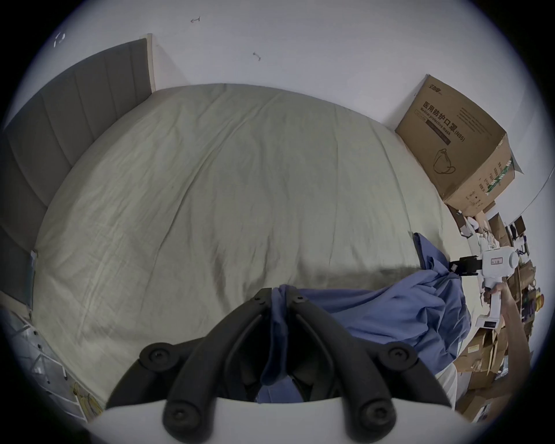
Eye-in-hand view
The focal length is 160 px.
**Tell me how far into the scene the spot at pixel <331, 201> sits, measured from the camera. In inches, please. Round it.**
About 12 in.

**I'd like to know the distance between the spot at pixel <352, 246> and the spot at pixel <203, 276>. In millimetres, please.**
Close to 239 mm.

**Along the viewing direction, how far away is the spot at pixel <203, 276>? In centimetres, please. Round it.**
It's about 20 cm away.

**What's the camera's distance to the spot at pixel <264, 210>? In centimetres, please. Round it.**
It's roughly 27 cm from the lens.

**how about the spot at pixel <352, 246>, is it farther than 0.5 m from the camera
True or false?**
false

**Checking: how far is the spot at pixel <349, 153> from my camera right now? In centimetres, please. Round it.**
Depth: 42 cm.

